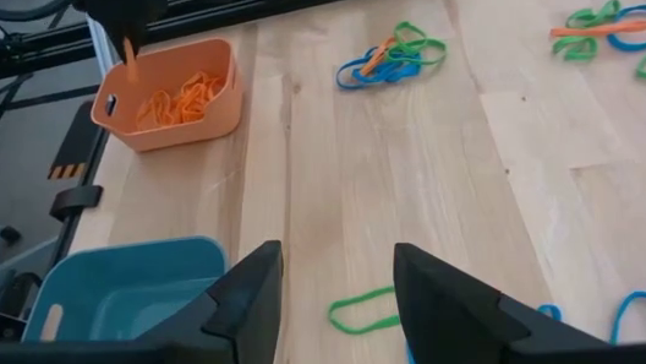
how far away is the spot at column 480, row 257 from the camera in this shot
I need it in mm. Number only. 302
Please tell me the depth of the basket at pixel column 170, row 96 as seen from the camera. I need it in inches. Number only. 18.3
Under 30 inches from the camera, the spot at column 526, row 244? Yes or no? yes
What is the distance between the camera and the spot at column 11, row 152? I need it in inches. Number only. 73.4
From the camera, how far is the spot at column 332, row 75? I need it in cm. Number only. 45.1
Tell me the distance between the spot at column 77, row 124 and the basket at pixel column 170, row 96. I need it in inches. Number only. 69.4
